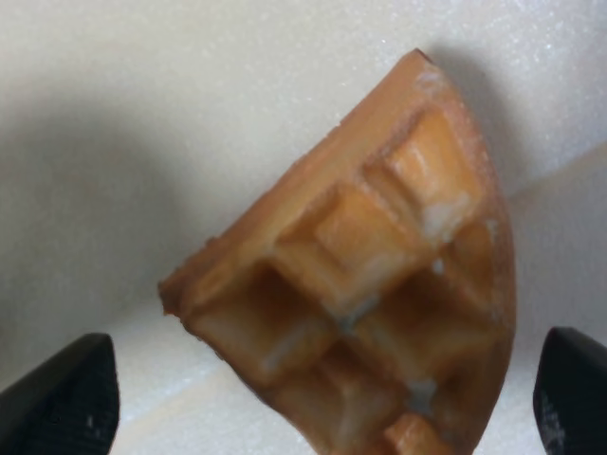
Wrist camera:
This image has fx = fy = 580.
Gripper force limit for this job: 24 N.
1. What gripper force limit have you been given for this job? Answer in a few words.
24 N
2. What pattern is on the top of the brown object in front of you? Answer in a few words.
a grid of square pockets
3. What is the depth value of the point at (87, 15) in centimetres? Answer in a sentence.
The point at (87, 15) appears at a camera distance of 14.2 cm.
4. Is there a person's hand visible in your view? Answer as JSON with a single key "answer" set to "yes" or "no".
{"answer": "no"}
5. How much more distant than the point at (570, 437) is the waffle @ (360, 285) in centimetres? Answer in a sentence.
Relative to the camera, the waffle @ (360, 285) is deeper than the point at (570, 437) by 2.8 cm.
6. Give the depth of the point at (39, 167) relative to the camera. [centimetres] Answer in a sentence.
The photo places the point at (39, 167) at a depth of 14.8 cm.
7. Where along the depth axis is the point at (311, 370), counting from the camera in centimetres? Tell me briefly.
The point at (311, 370) sits 13.0 cm from the camera.
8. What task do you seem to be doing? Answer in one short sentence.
I seem to be lining up my gripper to pick up a piece of waffle.
